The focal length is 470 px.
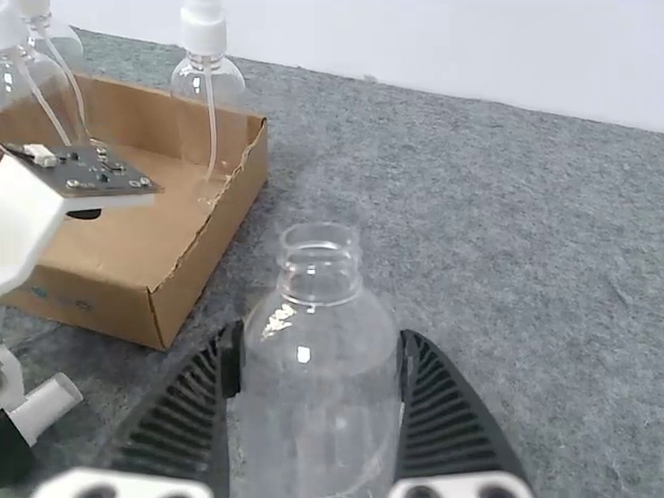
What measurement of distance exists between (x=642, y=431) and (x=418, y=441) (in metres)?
0.29

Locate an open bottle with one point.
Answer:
(316, 406)

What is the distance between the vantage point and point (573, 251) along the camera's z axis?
15.66 inches

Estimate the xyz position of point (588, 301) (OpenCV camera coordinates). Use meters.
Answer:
(0.199, 0.040, 0.366)

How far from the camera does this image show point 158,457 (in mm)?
85

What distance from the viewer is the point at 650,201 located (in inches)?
17.66

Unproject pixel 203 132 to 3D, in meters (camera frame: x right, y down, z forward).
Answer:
(-0.101, -0.091, 0.374)

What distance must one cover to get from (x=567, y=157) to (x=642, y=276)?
0.486ft

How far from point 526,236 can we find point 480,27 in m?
0.25

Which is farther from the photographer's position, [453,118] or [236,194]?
[453,118]

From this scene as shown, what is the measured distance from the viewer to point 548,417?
30.1 centimetres

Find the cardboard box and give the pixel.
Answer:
(111,278)

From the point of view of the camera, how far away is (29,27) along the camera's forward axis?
28.2 centimetres

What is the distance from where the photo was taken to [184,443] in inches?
3.55

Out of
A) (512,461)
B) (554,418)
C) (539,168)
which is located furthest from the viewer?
(539,168)

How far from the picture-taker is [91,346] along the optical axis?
0.30 m

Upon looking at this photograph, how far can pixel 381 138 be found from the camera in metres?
0.47

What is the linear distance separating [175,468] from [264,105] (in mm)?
466

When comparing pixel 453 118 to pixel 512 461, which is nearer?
pixel 512 461
